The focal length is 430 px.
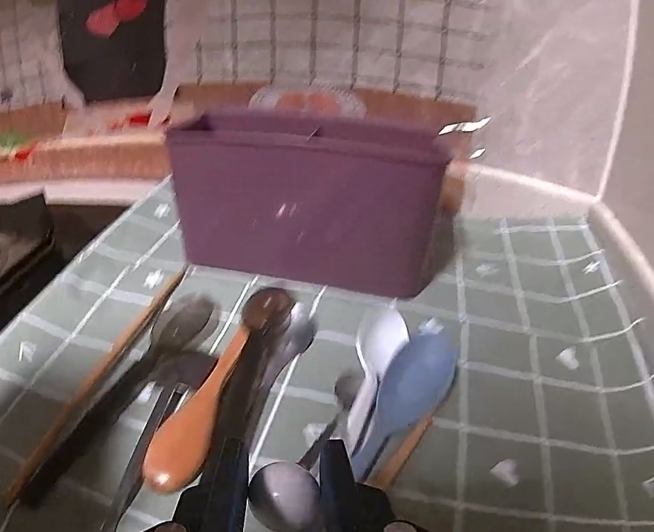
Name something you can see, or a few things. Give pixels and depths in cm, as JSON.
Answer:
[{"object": "white spoon", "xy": [379, 342], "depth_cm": 25.3}, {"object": "green checked mat", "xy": [527, 425], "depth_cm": 20.8}, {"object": "metal spoon", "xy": [283, 496], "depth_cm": 10.0}, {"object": "wooden spoon", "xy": [202, 417], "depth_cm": 19.4}, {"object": "purple utensil box", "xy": [305, 211], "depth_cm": 27.3}, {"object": "blue spoon", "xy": [414, 383], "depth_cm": 21.9}]

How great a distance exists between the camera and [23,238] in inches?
12.79

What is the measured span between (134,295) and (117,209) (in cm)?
16.3

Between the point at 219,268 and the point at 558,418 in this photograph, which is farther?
the point at 219,268

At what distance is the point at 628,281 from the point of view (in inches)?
11.16

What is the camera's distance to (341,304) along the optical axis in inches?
11.27

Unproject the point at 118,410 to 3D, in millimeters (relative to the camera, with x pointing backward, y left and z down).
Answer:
(-198, 111, 74)

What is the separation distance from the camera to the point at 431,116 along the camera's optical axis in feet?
1.294

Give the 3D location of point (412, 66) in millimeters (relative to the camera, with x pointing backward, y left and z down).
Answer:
(-374, -84, -193)

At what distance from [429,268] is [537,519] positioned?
21.4 centimetres

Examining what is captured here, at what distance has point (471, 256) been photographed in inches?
14.16

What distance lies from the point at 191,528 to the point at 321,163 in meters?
0.216

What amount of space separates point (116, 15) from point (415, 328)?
459mm

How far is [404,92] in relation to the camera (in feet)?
1.272

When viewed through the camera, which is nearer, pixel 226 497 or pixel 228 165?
pixel 226 497

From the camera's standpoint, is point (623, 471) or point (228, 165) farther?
point (228, 165)

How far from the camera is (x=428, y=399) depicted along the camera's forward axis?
0.216 meters

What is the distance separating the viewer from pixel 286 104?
0.418 meters
